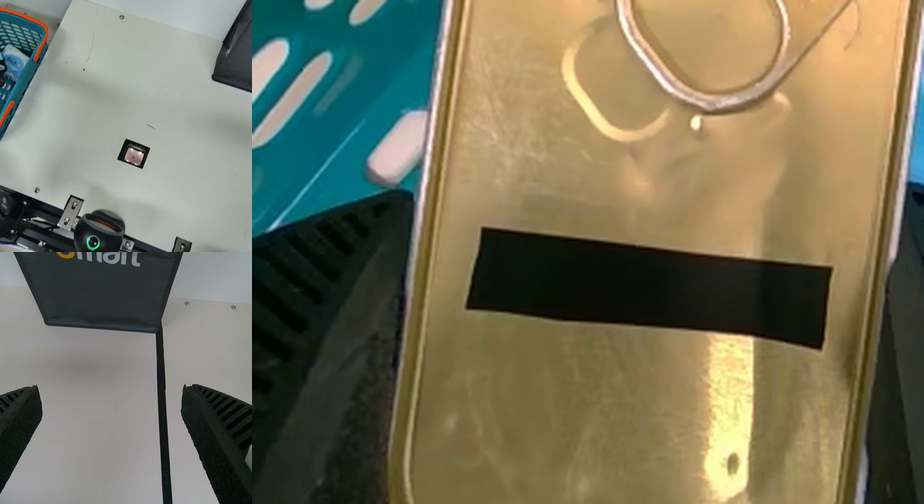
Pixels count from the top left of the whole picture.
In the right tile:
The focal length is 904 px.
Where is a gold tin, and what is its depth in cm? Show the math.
Position in the image: (629, 449)
Endpoints: (422, 185), (895, 248)
Apparent size = sqrt((895 - 422)**2 + (248 - 185)**2) = 477 px
Actual size ~ 6.0 cm
Depth = focal length * actual size / apparent size = 904 * 6.0 / 477 = 11.4 cm
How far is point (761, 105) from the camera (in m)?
0.115
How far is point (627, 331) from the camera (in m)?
0.113
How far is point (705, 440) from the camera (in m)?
0.112
